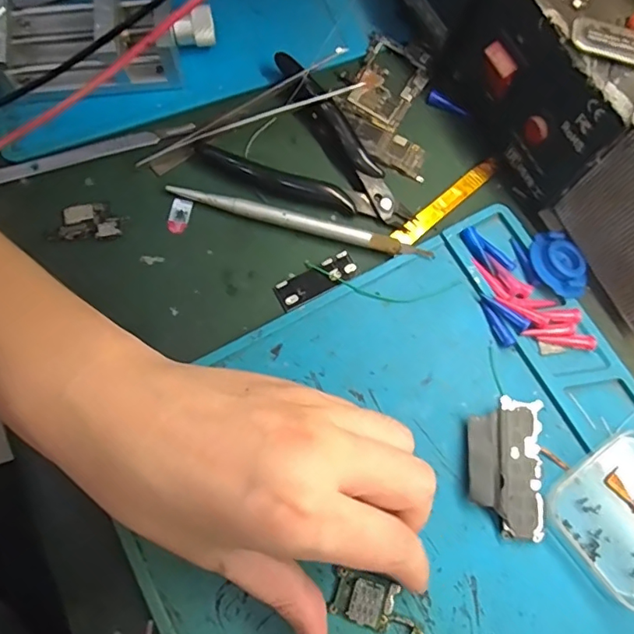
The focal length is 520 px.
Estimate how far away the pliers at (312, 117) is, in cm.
28.0
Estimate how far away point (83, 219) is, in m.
0.273
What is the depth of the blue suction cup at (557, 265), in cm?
26.9
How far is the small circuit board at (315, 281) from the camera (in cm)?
27.0
